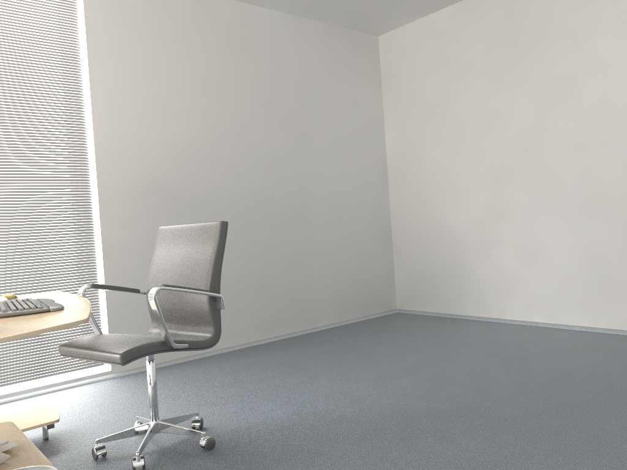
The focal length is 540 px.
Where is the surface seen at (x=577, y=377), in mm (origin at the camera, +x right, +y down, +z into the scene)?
(1541, 832, 3174)

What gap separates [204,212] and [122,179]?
71 centimetres

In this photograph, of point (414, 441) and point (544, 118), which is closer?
point (414, 441)

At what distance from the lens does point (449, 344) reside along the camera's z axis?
4205 mm

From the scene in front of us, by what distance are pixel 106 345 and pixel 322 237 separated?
3139 millimetres

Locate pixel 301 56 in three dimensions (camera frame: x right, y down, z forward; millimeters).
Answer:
(-114, -1698, 5165)

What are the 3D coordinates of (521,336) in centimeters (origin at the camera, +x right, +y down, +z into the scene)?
(165, 81, 430)

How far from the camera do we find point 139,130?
412 centimetres

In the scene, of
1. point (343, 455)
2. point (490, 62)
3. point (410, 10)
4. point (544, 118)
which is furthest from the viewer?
point (410, 10)

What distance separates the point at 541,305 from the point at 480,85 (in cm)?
203

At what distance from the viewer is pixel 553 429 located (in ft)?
8.02

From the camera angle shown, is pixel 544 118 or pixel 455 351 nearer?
pixel 455 351

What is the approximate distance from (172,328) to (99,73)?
2200mm

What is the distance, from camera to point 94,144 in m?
3.90

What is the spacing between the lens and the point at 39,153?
3.72 metres

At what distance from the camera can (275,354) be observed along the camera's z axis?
428 centimetres

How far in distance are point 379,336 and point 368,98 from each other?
255cm

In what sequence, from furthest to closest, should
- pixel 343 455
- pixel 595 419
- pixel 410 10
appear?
pixel 410 10 > pixel 595 419 > pixel 343 455

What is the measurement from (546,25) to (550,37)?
0.11m

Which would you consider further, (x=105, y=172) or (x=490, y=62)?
(x=490, y=62)

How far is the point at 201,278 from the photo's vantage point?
2607mm

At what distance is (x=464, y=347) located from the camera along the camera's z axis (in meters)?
4.09

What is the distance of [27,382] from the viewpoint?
12.1 ft
